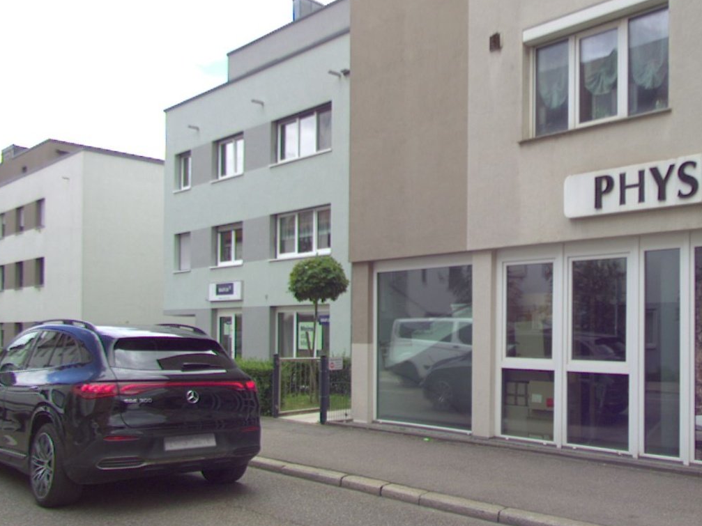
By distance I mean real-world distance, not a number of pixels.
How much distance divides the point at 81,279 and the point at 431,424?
962 inches

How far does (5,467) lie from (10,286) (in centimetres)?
3446

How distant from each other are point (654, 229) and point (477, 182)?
8.88 feet

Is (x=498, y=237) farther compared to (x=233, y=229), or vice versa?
(x=233, y=229)

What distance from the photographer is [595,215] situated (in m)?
7.92

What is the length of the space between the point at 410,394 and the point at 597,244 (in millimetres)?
4643

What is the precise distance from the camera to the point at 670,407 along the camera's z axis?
7.21 metres

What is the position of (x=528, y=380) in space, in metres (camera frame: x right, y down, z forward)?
(2.35, 1.50, 8.89)

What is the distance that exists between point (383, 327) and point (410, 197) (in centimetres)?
221

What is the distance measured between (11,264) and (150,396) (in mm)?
37909

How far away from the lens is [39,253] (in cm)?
3660

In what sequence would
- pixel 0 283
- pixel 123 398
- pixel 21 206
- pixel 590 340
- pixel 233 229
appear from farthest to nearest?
pixel 0 283
pixel 21 206
pixel 233 229
pixel 590 340
pixel 123 398

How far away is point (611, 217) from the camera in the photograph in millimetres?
7773

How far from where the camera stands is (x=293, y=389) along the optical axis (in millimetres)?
6380

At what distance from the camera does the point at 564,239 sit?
8.31 meters

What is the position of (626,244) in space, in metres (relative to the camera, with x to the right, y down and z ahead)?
(3.23, -0.22, 7.80)

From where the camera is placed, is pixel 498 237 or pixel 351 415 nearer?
pixel 498 237

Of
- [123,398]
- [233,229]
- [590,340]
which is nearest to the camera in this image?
[123,398]

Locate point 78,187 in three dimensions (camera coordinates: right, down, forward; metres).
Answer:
(-11.66, -3.11, 32.98)

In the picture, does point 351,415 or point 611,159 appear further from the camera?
point 351,415

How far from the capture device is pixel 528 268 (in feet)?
32.1

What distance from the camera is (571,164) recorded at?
8.28m

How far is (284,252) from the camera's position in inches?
857
